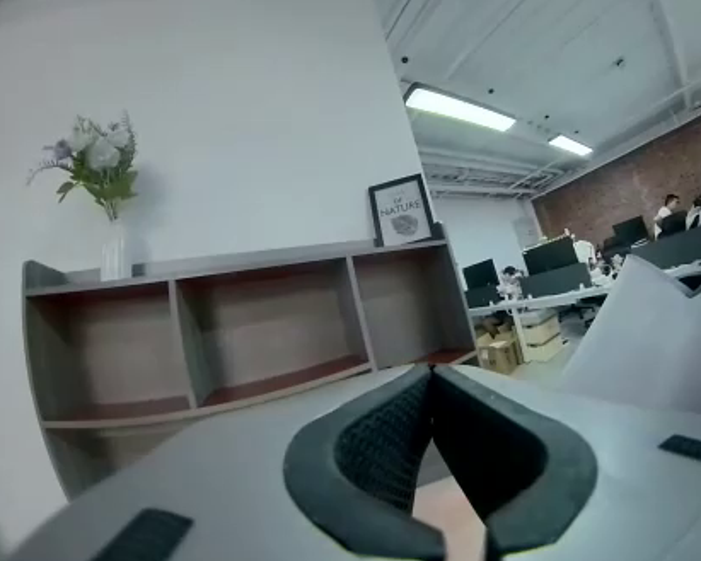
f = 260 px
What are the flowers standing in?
They are standing in a white vase.
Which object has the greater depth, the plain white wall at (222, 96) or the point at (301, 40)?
the point at (301, 40)
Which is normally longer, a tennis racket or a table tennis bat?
A tennis racket is normally longer.
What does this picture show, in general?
A gripper's dark jaws are in front of a wooden shelf unit against a pale wall, with an open office of desks and monitors off to the right.
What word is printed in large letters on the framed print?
It says "NATURE".
